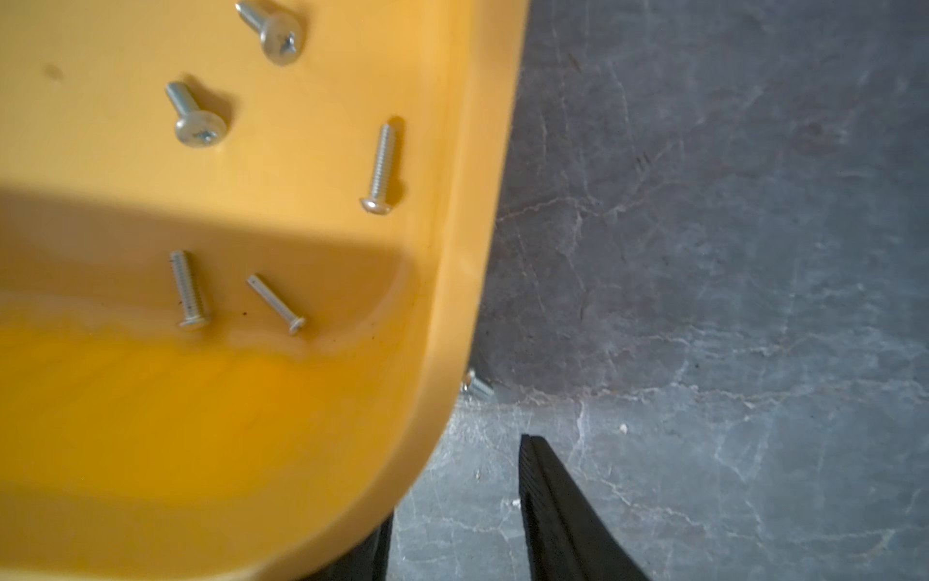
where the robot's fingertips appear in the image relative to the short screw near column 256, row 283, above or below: below
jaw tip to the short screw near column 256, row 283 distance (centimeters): 8
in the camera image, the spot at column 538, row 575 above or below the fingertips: below
